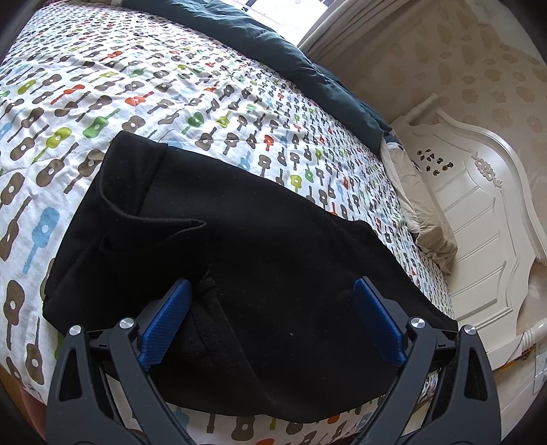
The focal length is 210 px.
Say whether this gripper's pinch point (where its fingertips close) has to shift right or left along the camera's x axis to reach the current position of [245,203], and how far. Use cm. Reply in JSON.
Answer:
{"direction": "left", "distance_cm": 2.1}

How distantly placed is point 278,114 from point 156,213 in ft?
1.058

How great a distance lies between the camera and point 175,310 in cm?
8.7

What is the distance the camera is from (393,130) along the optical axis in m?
0.853

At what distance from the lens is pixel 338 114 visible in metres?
0.678

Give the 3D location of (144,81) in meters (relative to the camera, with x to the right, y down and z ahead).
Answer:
(-0.163, -0.176, 0.185)

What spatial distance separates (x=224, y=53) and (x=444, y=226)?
897 mm

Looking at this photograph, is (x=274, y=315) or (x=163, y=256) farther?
(x=274, y=315)

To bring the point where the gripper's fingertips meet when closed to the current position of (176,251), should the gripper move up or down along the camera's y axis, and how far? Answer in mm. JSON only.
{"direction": "up", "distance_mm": 19}

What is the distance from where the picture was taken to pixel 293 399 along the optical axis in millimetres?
104

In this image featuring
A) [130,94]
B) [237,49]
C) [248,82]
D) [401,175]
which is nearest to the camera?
[130,94]

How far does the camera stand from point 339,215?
0.305 meters

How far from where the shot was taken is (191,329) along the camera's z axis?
10.0 centimetres

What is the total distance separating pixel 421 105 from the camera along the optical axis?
1.093 meters

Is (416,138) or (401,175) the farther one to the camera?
(416,138)

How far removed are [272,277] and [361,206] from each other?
306 millimetres

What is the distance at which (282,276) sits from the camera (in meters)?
0.151

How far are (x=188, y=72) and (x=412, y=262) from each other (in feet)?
2.059

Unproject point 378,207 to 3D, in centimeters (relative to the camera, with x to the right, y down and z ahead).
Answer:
(26.0, -3.3, 47.3)

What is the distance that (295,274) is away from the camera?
160 mm

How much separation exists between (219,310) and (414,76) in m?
1.827

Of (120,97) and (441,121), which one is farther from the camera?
(441,121)

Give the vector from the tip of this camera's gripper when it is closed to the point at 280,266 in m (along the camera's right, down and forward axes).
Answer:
(0.005, -0.001, 0.024)

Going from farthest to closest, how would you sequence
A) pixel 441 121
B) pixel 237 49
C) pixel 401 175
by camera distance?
1. pixel 441 121
2. pixel 401 175
3. pixel 237 49

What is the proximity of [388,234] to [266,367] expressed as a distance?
1.359 ft

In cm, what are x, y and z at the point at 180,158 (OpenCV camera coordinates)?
(-7.0, -4.8, 14.4)

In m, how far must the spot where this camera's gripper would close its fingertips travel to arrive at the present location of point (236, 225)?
0.043
